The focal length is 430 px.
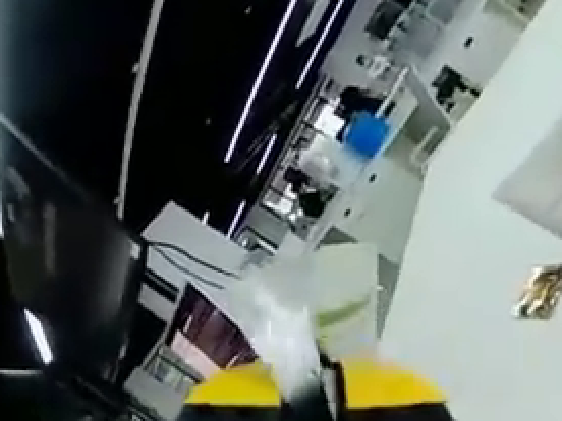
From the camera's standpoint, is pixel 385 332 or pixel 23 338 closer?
pixel 385 332

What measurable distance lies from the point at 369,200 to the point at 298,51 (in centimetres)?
305.2

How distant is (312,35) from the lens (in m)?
5.172

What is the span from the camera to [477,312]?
50.6cm

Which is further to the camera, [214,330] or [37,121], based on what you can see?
[37,121]

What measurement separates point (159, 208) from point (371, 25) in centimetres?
352.0

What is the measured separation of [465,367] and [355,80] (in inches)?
206.84

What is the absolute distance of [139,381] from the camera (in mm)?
5108

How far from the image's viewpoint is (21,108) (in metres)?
2.297

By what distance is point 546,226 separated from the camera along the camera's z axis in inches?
7.20

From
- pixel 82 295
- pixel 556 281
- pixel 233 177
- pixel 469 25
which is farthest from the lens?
pixel 233 177

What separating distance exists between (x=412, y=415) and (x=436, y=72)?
2643 millimetres

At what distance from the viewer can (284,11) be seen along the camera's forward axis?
4.561m

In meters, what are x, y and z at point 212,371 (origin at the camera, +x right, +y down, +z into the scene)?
(-0.154, 0.357, 0.893)

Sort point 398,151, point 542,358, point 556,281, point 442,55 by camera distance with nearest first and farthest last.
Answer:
1. point 542,358
2. point 556,281
3. point 442,55
4. point 398,151

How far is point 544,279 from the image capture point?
0.394m

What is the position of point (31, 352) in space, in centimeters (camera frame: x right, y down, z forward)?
(-249.5, 146.0, 358.0)

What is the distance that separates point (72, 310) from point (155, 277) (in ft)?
0.668

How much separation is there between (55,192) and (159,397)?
5188 millimetres

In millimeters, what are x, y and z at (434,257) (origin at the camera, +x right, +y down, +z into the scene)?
(293, 94, 782)

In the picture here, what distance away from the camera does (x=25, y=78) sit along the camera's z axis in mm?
2171

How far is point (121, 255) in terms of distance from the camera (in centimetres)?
61.3

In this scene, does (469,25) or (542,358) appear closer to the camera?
(542,358)
